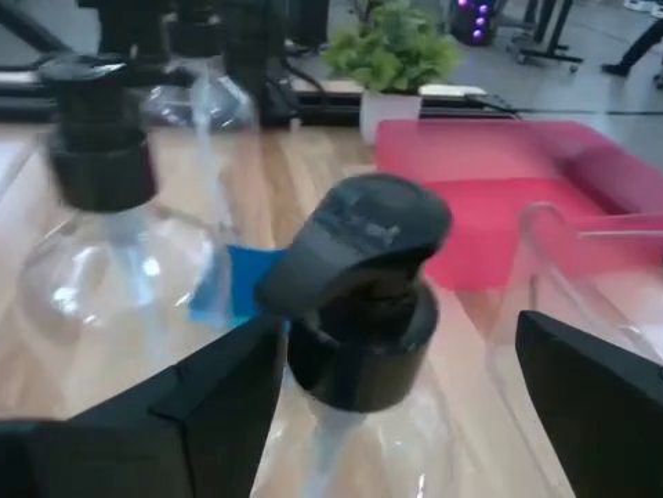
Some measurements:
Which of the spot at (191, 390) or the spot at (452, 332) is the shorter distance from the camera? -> the spot at (191, 390)
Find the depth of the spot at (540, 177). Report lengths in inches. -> 20.7 inches
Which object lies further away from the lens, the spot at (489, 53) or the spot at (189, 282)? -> the spot at (489, 53)
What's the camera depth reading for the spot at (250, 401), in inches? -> 3.3 inches
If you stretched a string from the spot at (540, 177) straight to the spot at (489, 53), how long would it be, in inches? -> 175.5 inches
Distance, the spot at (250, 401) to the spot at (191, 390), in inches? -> 0.7 inches
